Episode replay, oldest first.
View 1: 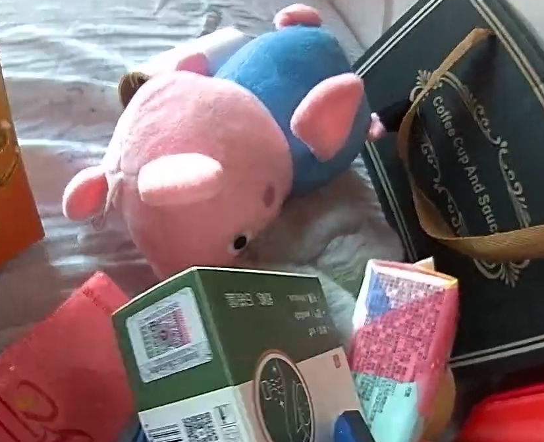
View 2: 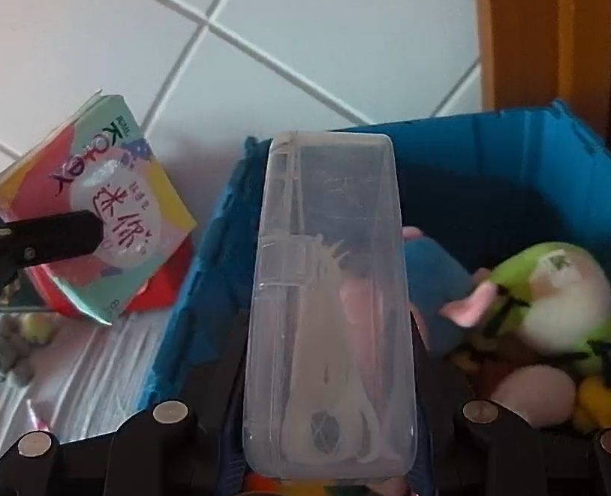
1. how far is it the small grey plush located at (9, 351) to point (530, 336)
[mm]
About 828 mm.
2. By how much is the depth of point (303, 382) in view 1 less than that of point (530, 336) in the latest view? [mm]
247 mm.
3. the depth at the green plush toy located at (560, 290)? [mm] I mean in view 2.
About 338 mm.
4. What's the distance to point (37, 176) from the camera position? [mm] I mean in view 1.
About 201 mm.
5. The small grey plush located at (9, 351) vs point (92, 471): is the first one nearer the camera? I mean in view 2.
No.
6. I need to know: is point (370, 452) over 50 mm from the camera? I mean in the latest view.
Yes.
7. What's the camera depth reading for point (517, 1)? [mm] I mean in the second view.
About 595 mm.
